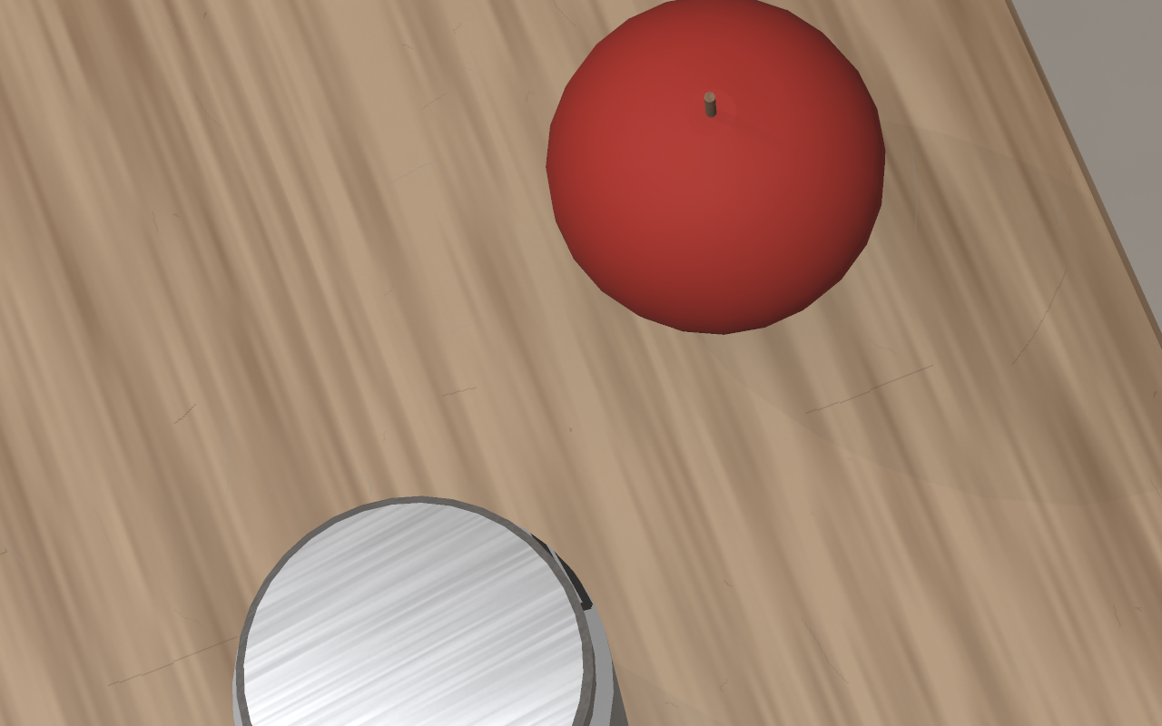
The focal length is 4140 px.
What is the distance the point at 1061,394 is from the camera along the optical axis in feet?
3.27

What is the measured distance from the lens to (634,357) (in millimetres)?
1004

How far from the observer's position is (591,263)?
965 mm

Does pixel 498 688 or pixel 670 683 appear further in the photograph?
pixel 670 683

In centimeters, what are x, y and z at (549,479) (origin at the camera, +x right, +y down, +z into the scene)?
(-0.8, 2.8, 99.7)

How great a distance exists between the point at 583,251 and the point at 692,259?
0.03m

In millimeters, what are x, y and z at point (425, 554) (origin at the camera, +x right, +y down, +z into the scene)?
(-33, 40, 873)

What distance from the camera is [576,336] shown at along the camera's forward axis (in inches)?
39.63

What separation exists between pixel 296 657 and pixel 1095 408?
8.96 inches

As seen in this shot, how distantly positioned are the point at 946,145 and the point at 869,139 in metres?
0.06

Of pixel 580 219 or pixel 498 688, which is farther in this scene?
pixel 580 219

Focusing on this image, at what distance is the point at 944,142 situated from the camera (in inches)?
39.95

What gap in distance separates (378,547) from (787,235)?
134mm

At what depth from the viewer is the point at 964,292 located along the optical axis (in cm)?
100.4

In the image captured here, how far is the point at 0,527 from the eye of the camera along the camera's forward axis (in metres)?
1.00

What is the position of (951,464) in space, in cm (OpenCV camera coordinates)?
(8.9, 2.4, 99.2)

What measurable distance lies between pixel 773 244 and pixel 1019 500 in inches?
3.75

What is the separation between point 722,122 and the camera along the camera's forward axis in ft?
3.09

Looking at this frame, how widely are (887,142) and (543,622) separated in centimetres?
20.2

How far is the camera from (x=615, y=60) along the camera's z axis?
37.69 inches
